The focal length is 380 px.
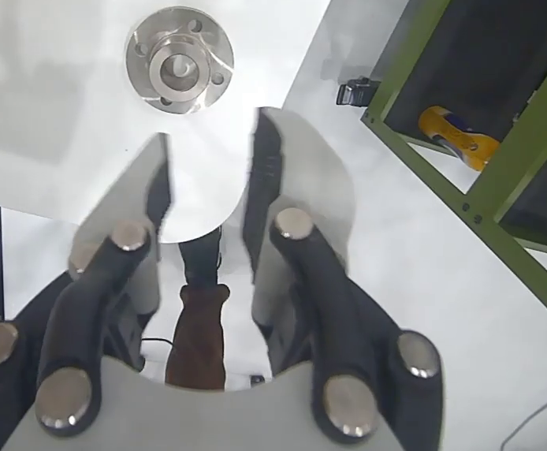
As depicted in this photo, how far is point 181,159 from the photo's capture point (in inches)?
8.68

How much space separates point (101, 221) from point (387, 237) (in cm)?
116.1

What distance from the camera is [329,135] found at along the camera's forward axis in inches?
36.67

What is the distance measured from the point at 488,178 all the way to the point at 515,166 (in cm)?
3.7

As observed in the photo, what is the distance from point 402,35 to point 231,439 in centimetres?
90.8

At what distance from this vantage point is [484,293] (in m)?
1.430

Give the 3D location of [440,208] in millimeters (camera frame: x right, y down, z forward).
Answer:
(469, -47, 1156)

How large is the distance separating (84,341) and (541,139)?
0.541m

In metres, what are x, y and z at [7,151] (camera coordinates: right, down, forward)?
(-0.158, -0.040, 0.199)

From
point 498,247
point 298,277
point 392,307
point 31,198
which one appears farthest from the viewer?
point 392,307

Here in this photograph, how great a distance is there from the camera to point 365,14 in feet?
2.497

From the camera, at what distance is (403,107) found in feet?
2.576

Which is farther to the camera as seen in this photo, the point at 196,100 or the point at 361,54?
the point at 361,54

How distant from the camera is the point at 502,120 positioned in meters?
0.849

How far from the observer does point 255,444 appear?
2.41 inches

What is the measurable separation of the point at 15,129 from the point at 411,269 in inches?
49.18

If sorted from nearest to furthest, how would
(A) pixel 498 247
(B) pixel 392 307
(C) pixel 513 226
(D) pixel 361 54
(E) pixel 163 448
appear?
(E) pixel 163 448
(A) pixel 498 247
(C) pixel 513 226
(D) pixel 361 54
(B) pixel 392 307

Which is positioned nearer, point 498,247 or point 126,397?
point 126,397

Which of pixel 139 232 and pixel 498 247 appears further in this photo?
pixel 498 247

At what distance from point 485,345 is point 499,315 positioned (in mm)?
166

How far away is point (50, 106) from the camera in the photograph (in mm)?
186

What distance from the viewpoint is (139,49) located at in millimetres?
175

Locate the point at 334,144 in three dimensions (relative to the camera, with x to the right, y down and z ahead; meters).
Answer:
(0.145, -0.195, 0.950)
